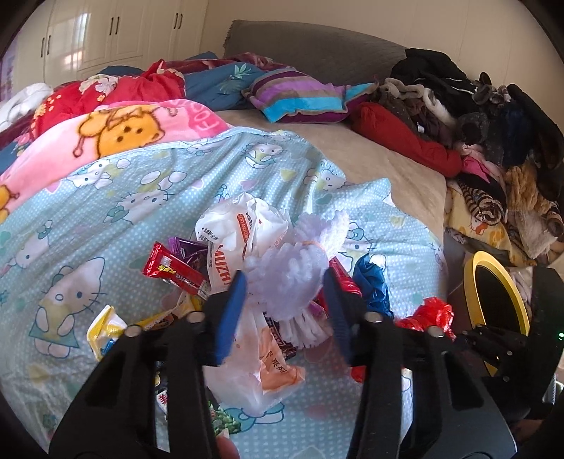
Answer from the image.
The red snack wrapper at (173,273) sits 6.2 inches from the camera.
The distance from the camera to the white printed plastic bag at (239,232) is 6.8 inches.
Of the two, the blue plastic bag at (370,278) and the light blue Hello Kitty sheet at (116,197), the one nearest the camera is the blue plastic bag.
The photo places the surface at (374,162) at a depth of 21.9 inches.
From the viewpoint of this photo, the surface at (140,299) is 6.6 inches away.
